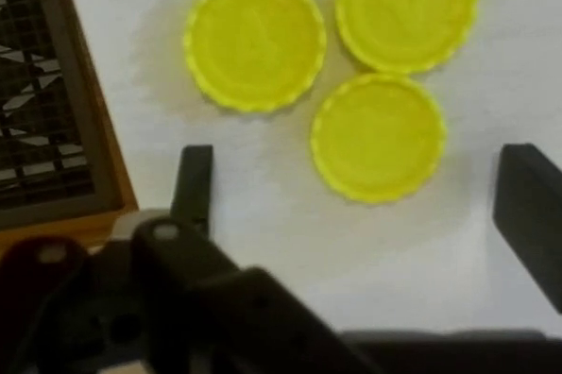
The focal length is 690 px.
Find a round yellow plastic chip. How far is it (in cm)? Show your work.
Pixel: (256, 26)
Edge pixels: (183, 41), (326, 41)
Size in the image = 326 − 183 = 143 px
Physical size ≈ 3.2 cm
Depth = focal length × physical size ÷ size in the image = 690 × 3.2 ÷ 143 = 15.4 cm
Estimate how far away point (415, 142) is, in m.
0.164
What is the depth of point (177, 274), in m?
0.107
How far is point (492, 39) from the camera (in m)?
0.161
